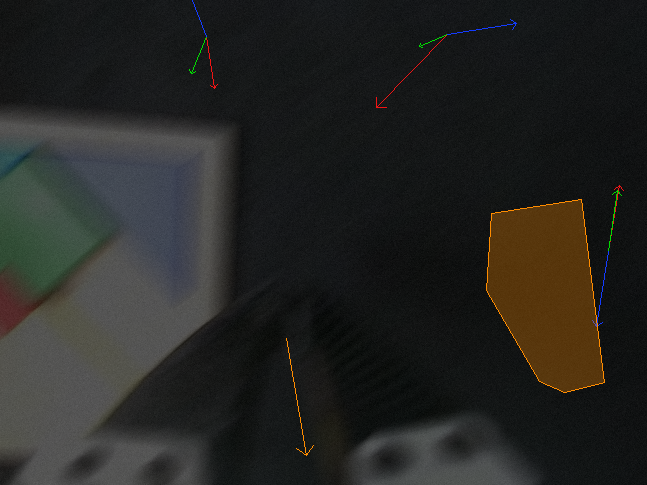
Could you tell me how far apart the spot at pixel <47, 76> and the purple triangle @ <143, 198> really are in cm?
5.2

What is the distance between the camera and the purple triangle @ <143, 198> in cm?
14.8

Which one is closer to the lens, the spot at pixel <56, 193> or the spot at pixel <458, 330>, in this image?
spot at pixel <56, 193>

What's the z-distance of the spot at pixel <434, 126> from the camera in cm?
15.6

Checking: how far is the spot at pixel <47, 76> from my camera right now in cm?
15.1

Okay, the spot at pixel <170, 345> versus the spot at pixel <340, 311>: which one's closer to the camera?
spot at pixel <340, 311>

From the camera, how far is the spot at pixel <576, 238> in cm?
16.4

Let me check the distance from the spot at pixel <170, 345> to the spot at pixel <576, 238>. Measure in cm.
14.9

